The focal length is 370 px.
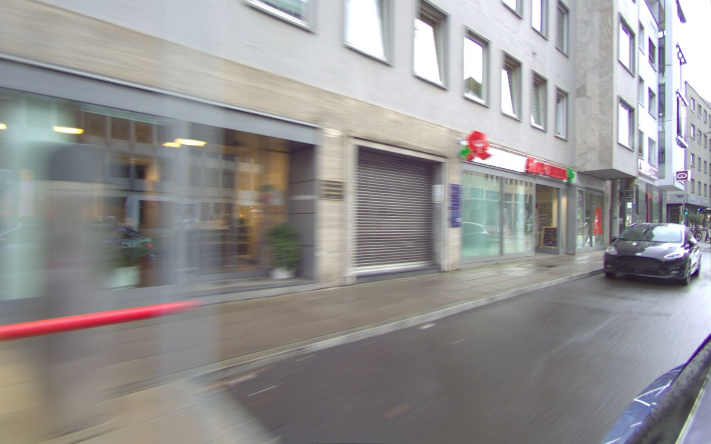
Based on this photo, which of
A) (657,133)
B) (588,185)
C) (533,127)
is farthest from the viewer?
(657,133)

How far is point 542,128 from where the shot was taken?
13.2m

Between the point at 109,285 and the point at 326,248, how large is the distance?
11.2 ft

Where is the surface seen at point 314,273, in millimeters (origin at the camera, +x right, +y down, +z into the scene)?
(-671, 992, 6816)

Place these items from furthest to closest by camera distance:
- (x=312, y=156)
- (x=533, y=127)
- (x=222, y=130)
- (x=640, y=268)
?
(x=533, y=127) → (x=640, y=268) → (x=312, y=156) → (x=222, y=130)

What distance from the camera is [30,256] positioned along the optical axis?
4273 mm

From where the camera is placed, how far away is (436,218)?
31.0ft

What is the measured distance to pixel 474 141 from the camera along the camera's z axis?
30.9 feet

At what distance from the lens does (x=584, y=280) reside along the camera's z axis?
8.90 m

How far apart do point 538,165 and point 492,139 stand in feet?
10.1

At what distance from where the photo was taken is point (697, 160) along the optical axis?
143 feet

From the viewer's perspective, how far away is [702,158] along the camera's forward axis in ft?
145

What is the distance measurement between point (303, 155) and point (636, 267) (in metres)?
8.45

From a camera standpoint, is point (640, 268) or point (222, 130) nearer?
point (222, 130)

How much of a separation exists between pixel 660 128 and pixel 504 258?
2390cm

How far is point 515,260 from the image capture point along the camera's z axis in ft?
38.7

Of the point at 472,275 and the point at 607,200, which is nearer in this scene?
the point at 472,275

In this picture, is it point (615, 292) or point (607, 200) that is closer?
point (615, 292)

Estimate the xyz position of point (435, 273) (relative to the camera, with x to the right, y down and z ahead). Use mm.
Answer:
(2047, 1302, 8876)

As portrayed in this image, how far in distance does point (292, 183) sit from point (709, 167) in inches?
2414

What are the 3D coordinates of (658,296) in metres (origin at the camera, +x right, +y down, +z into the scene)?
(5.94, 1.47, 7.09)

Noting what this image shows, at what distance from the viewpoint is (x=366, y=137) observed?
7456 millimetres

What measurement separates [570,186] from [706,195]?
45.6m
